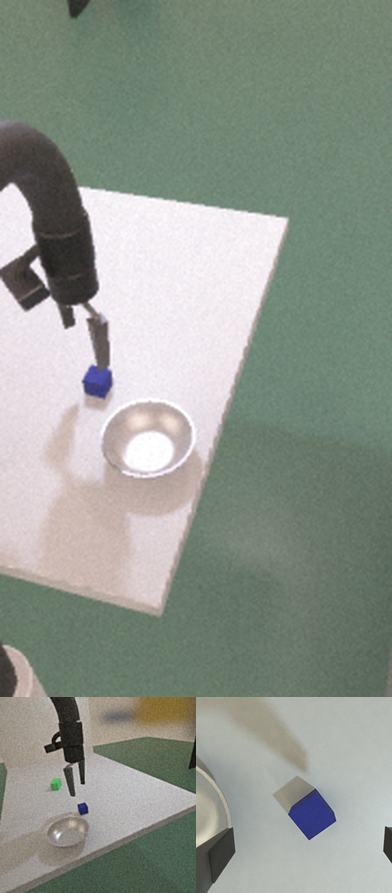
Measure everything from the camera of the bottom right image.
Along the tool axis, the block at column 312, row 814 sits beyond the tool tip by 6.3 centimeters.
